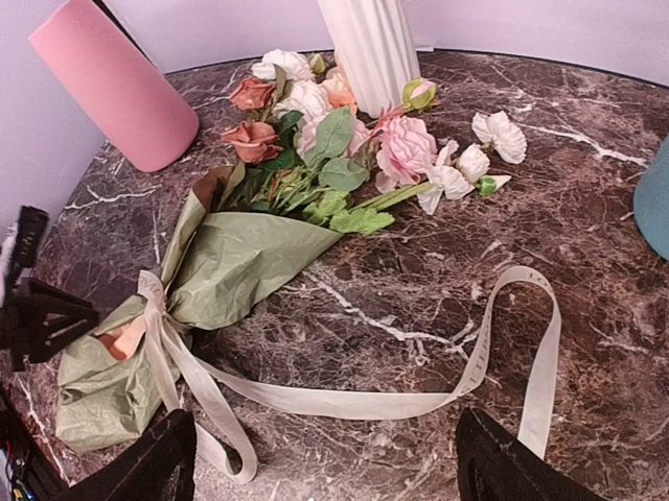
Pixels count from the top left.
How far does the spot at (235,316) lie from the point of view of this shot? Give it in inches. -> Looks like 12.1 in.
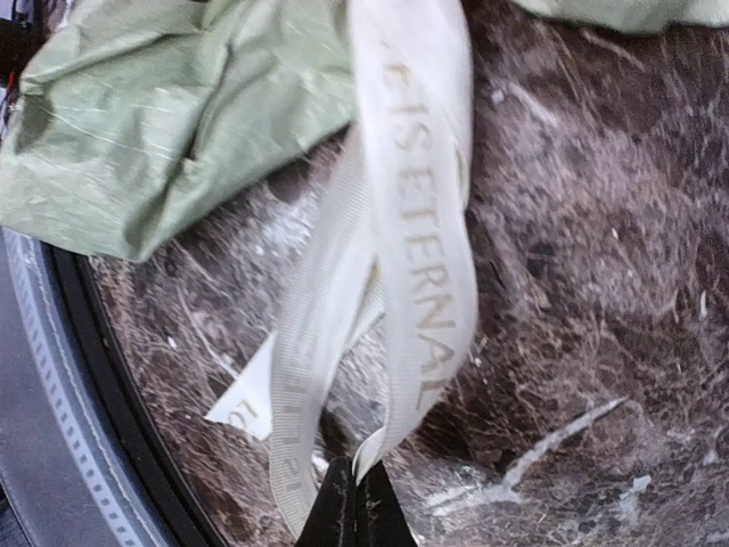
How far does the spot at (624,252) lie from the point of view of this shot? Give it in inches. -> Looks like 3.5 in.
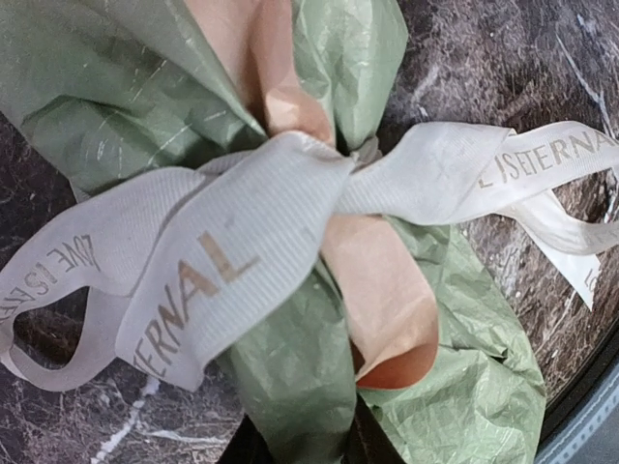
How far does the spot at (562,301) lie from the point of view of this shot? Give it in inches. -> Looks like 5.3 in.
